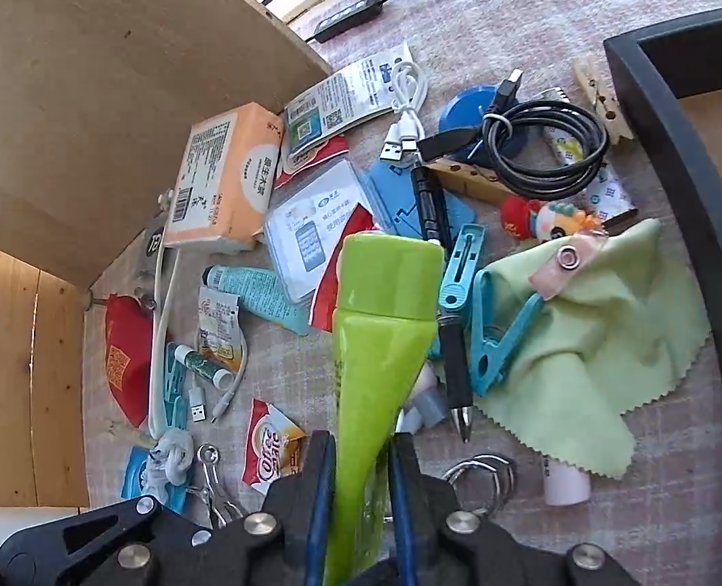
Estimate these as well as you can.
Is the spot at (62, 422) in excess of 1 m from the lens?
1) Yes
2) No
2) No
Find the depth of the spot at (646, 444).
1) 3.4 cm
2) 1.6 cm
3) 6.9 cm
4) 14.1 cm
4) 14.1 cm
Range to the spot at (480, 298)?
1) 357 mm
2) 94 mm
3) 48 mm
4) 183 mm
4) 183 mm
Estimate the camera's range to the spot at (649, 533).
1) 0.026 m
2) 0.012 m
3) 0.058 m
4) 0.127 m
4) 0.127 m
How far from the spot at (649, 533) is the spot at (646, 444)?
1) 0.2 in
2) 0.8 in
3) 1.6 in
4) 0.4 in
3) 1.6 in
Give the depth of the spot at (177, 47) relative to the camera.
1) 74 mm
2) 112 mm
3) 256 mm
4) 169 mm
3) 256 mm
